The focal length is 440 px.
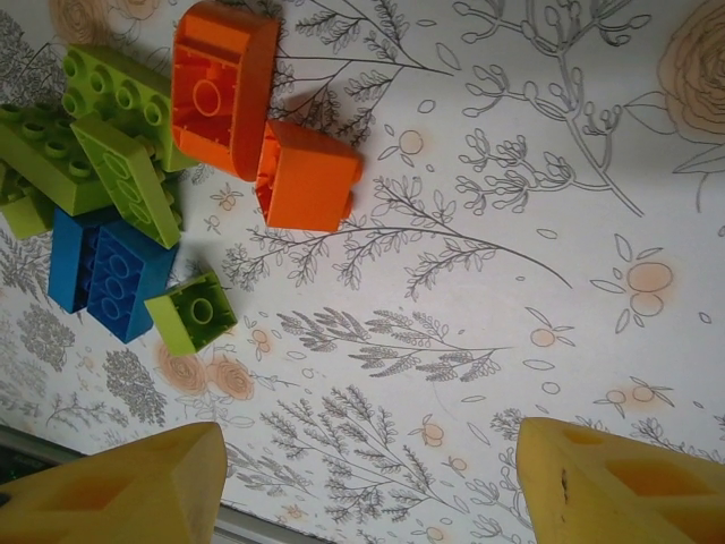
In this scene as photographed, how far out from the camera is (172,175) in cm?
21.6

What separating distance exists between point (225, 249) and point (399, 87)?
0.385ft

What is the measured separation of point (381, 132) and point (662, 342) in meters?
0.125

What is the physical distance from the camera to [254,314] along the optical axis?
0.754 ft

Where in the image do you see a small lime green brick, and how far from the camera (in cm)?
[193,312], 21.7 cm

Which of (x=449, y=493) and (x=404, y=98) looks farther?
(x=449, y=493)

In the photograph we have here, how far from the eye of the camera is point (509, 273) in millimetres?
166

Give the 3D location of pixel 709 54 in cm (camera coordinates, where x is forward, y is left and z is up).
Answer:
(12.0, -9.4, 5.9)

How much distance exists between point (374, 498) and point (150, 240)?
0.603 feet

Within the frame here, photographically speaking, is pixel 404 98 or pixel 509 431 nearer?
pixel 404 98

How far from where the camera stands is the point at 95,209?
0.729ft

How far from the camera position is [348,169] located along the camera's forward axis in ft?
0.533

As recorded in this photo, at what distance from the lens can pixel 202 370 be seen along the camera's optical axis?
10.47 inches

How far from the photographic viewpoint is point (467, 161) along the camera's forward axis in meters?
0.157

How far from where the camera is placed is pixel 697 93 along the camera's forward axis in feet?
0.407

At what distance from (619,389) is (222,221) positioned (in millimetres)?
186

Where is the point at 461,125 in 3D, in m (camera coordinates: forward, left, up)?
(0.153, -0.033, 0.051)

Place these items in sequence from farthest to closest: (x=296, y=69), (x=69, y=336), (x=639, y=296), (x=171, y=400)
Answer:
(x=69, y=336) → (x=171, y=400) → (x=296, y=69) → (x=639, y=296)
